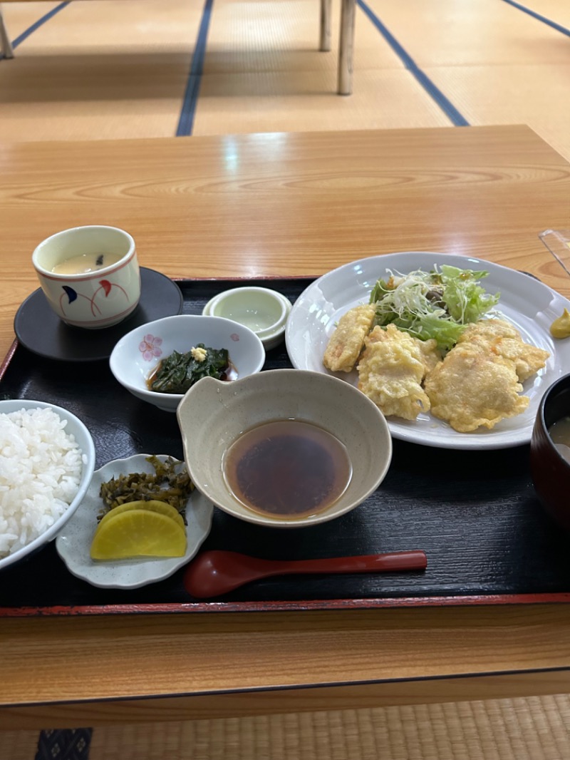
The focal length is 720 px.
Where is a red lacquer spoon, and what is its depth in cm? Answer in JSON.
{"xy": [252, 567], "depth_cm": 38.8}
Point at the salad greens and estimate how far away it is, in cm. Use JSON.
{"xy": [432, 302], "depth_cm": 55.3}
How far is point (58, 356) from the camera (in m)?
0.509
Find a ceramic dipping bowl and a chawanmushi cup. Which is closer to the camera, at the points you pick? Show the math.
Ceramic dipping bowl: at (285, 463), depth ≈ 43.4 cm
Chawanmushi cup: at (86, 284), depth ≈ 50.0 cm
Compare the depths: 43.4 < 50.0
Answer: ceramic dipping bowl
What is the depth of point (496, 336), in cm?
51.5
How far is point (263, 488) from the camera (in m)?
0.421
